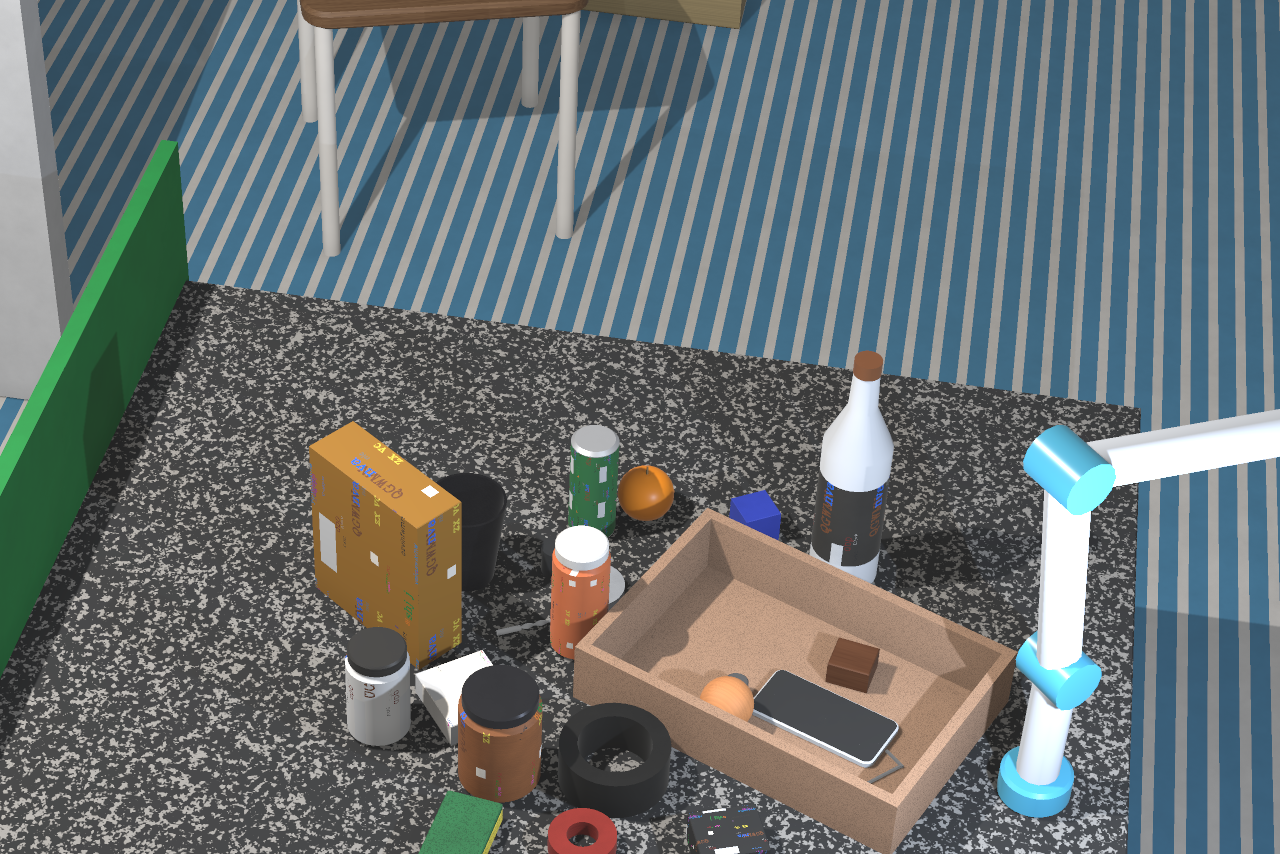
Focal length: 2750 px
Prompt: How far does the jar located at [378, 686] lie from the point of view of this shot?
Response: Looks like 2.75 metres.

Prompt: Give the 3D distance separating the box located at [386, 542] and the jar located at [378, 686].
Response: The distance is about 0.16 metres.

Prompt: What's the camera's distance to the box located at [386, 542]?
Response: Looks like 2.83 metres.

